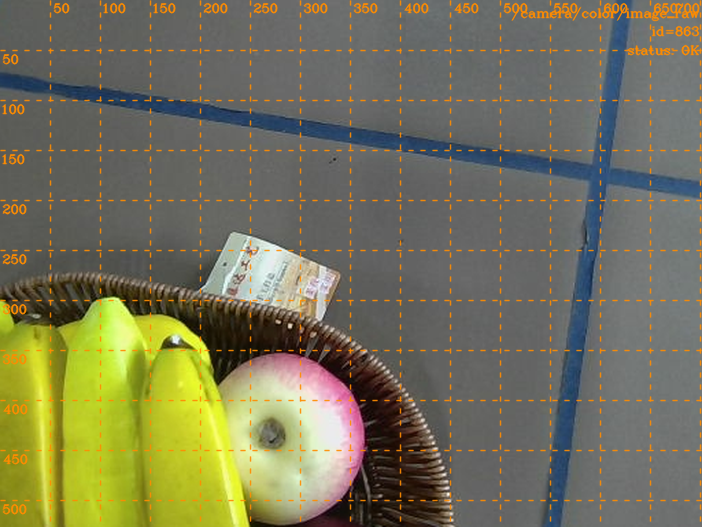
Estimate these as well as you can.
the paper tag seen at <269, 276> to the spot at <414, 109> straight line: 14 centimeters
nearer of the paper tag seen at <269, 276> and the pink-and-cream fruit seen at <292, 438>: the pink-and-cream fruit
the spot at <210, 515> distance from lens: 26 centimeters
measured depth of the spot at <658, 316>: 36 centimeters
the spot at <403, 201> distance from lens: 38 centimeters
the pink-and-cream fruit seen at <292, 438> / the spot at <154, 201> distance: 18 centimeters
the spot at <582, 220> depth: 37 centimeters
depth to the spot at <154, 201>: 39 centimeters
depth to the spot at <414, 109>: 39 centimeters
